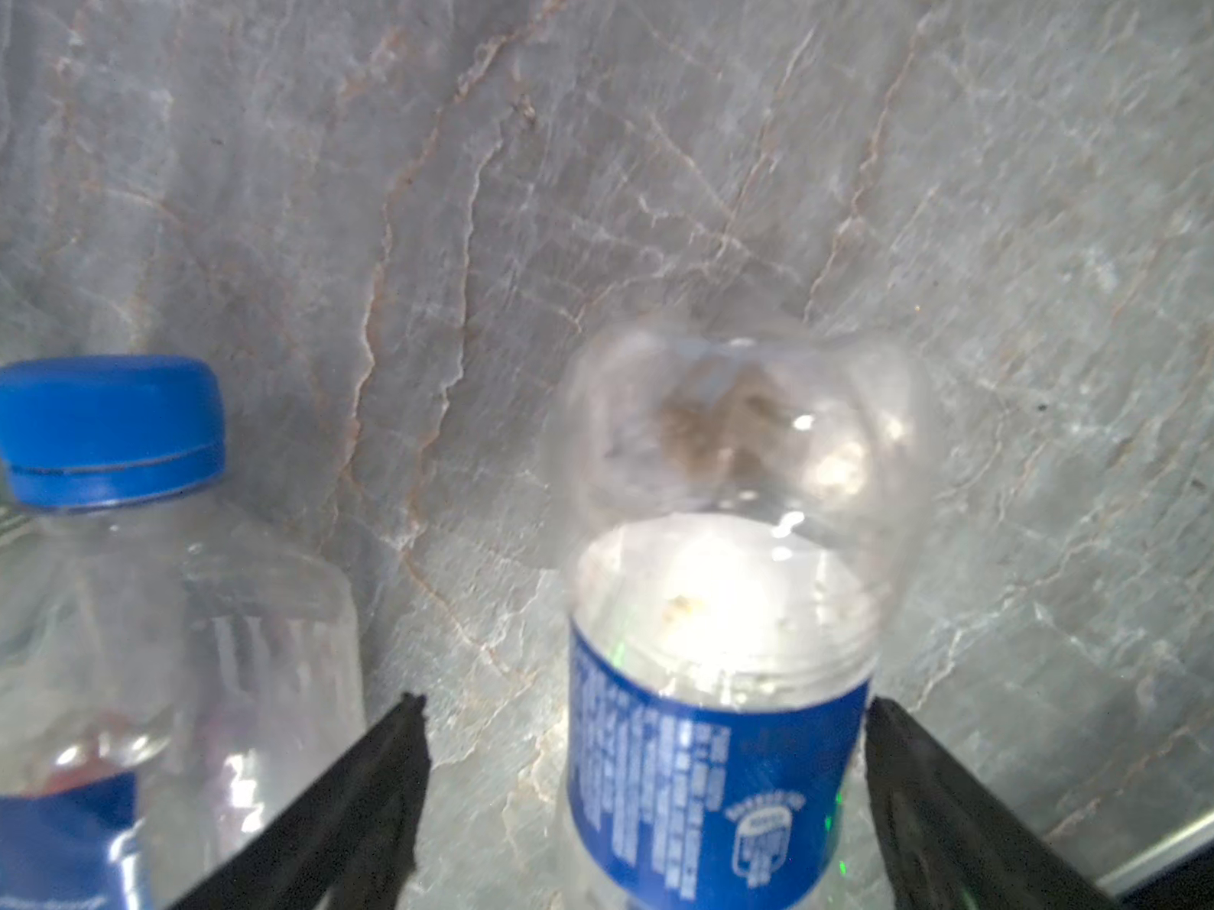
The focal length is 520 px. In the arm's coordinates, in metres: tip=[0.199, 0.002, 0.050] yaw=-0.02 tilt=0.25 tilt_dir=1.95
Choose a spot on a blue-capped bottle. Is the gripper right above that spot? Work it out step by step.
Blue-capped bottle: pixel (69, 714)
Going straight down, the gripper lands at: (640, 728)
Gap right in the image ≈ -0.091 m
Gap up in the image ≈ 0.010 m
Image right, in the arm's axes = (cos(yaw), sin(yaw)) = (cos(-0.02), sin(-0.02)) = (1.000, -0.020)
Image up, in the arm's axes = (-sin(yaw), cos(yaw)) = (0.020, 1.000)
Move = gap right · image right + gap up · image up = -0.091 · (1.000, -0.020) + 0.010 · (0.020, 1.000) = (-0.091, 0.012) m
New position = tip + move = (0.199, 0.002) + (-0.091, 0.012) = (0.108, 0.014) m
Length of the move = √((-0.091)² + 0.012²) = 0.092 m
Lined up (within 0.02 m)? 0.092 ≥ 0.02, so no
